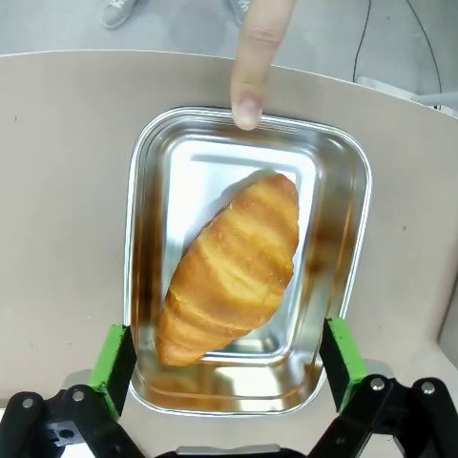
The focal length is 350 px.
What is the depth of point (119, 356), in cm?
11.8
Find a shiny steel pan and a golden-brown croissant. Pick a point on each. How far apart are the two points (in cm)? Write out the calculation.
Shiny steel pan: at (339, 181), depth ≈ 20.1 cm
Golden-brown croissant: at (233, 267), depth ≈ 19.3 cm
Gap in the image plane ≈ 8.4 cm
Depth gap = 20.1 − 19.3 = 0.8 cm
Distance = √(gap in the image plane² + depth gap²) = √(8.4² + 0.8²) = 8.4 cm
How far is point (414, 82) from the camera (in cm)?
102.9
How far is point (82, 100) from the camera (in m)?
0.207
